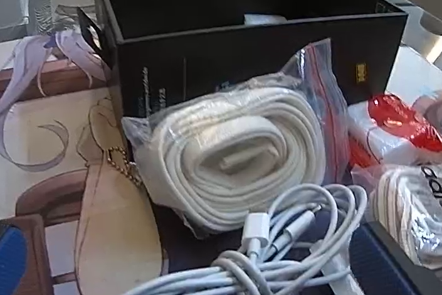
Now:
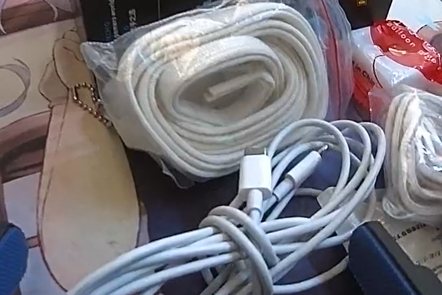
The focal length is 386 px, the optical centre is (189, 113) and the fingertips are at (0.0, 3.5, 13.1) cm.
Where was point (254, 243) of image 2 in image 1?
[252, 279]
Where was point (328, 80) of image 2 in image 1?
[325, 151]
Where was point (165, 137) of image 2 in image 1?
[187, 196]
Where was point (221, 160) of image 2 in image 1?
[232, 216]
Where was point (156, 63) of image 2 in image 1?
[182, 137]
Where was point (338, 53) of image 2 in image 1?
[335, 127]
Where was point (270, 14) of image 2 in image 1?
[276, 98]
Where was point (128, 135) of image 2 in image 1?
[155, 194]
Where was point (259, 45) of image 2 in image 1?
[266, 124]
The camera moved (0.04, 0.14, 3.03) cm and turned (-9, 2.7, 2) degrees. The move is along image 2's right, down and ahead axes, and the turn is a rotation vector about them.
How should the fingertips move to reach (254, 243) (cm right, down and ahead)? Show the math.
Match in image 1: (252, 279)
Lens distortion: too large to triangulate
Depth ~ 9.8 cm
Right of the camera ~ 1.7 cm
Down from the camera ~ 3.5 cm
From the fingertips = (right, down, depth) - fingertips = (1.7, 3.5, 9.8) - (0.0, 3.5, 13.1) = (1.7, 0.0, -3.3) cm
Between the fingers? maybe
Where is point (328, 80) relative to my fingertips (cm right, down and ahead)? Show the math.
Match in image 1: (325, 151)
Lens distortion: small
With the camera's turn undone = (325, 151) rotated by (9, -2.7, -2) degrees = (305, 86)
Disparity in x = 305 - 328 = -23 px
Pixels from centre = 305 - 189 = 116 px
Depth = (focal length * move right - pixels from centre * move ahead) / disparity = (386 * 0.04 - 116 * 3.03) / (-23) = (15.44 - 351.48) / (-23) = -336.04 / (-23) = 14.6 cm
Right of the camera ~ 5.5 cm
Down from the camera ~ -1.3 cm
From the fingertips = (right, down, depth) - fingertips = (5.5, -1.3, 14.6) - (0.0, 3.5, 13.1) = (5.5, -4.8, 1.5) cm
Between the fingers? no
